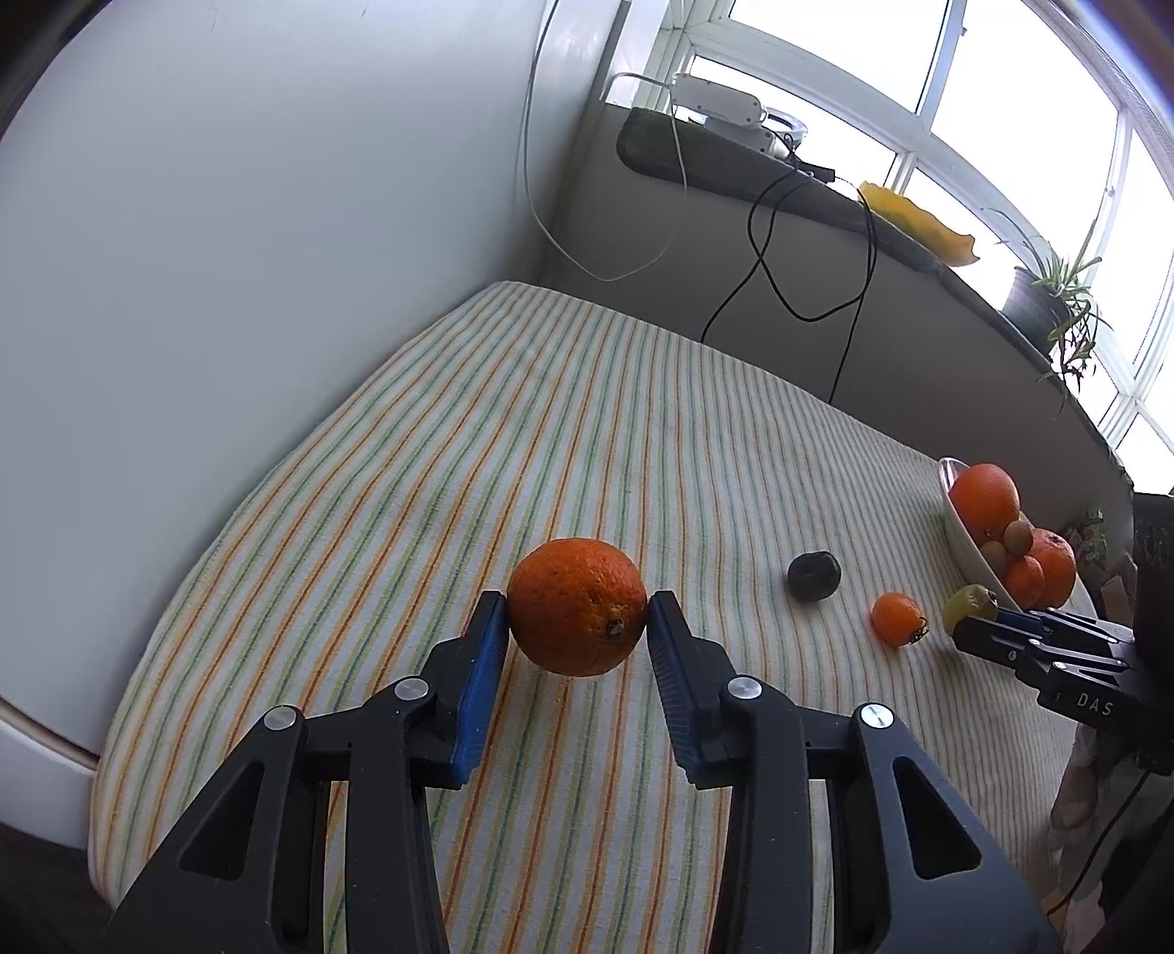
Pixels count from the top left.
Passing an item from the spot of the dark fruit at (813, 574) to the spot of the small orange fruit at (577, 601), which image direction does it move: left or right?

left

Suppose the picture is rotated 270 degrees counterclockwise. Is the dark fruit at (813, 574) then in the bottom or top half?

bottom

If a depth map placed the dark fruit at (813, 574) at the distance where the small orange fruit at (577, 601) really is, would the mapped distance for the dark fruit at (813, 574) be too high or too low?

too low

